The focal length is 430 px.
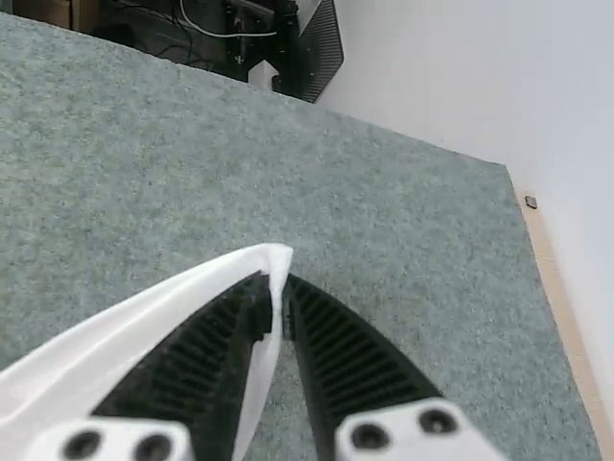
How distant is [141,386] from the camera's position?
86 mm

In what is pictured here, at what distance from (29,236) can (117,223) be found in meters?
0.048

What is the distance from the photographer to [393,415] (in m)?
0.078

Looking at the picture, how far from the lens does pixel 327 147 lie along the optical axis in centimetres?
39.1

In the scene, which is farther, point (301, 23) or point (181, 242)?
point (301, 23)

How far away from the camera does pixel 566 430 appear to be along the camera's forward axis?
0.360 meters

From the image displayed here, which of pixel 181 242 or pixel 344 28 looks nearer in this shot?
pixel 181 242

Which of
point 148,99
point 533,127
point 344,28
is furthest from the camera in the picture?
point 344,28

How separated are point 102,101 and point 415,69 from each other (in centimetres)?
62.2

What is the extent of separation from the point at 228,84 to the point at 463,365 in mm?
300

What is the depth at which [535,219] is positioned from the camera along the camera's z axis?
479 millimetres

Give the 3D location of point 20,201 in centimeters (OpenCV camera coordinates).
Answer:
(-16.7, -1.4, 25.9)

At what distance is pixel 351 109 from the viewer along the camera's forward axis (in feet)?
3.242

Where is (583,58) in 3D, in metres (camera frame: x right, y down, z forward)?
(0.319, -0.189, 0.494)

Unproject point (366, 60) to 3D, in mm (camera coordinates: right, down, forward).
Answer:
(140, -358, 956)

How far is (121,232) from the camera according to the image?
0.277 m

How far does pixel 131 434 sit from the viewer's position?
2.84 inches

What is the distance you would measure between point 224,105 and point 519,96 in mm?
413

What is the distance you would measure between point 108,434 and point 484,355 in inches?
13.67

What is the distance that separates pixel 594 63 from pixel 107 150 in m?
0.508

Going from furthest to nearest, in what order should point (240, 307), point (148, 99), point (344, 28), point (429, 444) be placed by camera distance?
point (344, 28), point (148, 99), point (240, 307), point (429, 444)

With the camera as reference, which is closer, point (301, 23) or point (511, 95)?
point (511, 95)

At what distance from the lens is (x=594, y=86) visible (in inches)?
18.87
